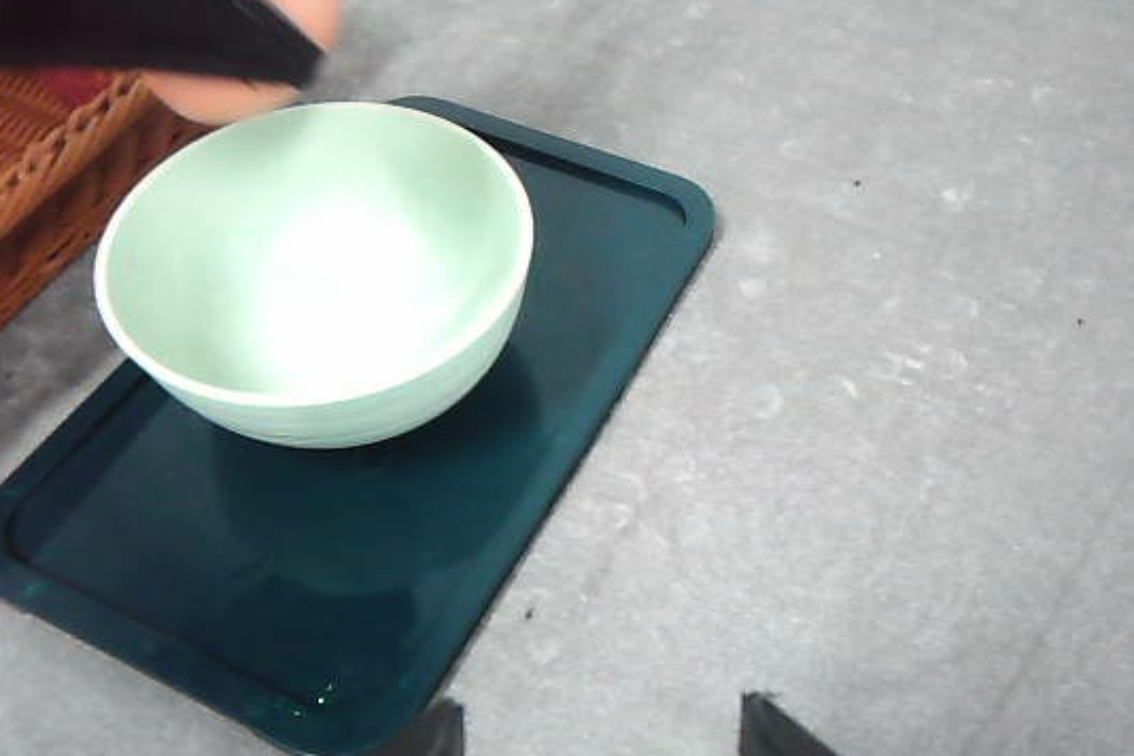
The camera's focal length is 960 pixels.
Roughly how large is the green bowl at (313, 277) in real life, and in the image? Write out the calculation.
Real size ≈ 12.6 cm
Edge pixels: (96, 275), (525, 275)
Size in the image = 525 - 96 = 429 px
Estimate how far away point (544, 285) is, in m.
0.372
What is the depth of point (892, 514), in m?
0.321
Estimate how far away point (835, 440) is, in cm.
33.7
